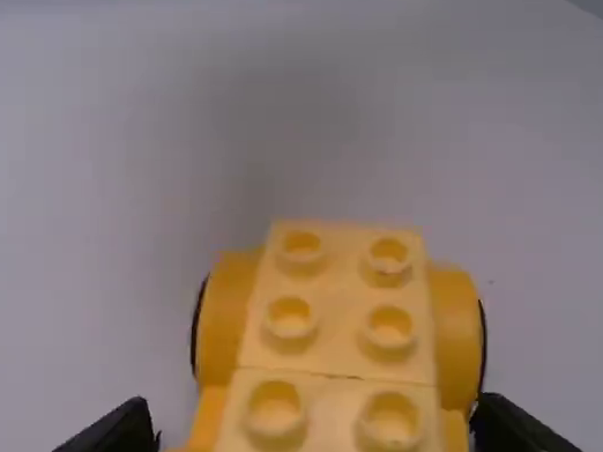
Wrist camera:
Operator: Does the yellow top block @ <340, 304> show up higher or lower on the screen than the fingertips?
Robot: higher
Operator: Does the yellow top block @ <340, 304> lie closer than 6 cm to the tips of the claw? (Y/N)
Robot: Y
